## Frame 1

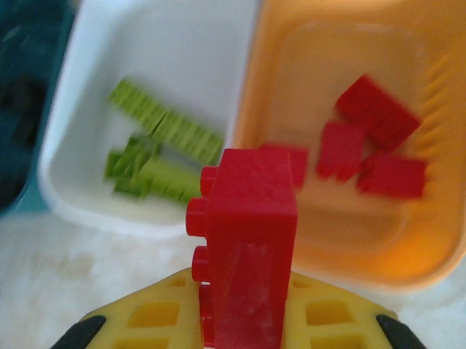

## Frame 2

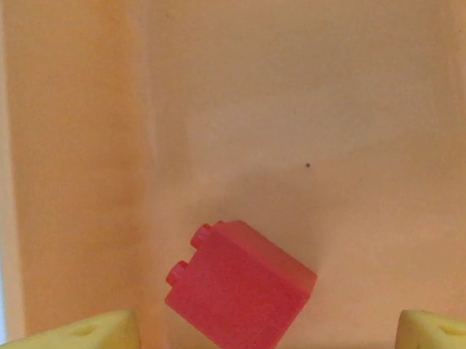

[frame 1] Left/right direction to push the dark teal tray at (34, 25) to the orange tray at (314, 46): right.
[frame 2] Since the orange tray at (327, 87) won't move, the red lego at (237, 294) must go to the right in the image to meet it.
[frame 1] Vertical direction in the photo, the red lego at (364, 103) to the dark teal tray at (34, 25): up.
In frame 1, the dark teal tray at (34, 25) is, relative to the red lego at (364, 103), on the left.
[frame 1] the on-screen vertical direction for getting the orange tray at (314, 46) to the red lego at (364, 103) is down
